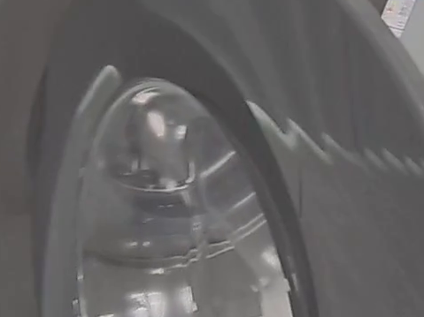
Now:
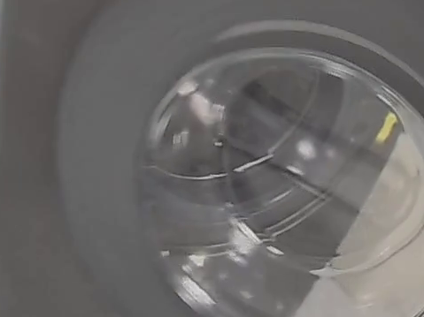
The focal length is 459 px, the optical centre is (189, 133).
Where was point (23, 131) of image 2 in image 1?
out of view
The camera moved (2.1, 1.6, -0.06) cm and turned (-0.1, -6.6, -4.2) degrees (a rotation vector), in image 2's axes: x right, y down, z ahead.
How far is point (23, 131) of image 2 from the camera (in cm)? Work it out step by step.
Same point in image 1: out of view, so can't triangulate
Estimated depth ~ 45.5 cm
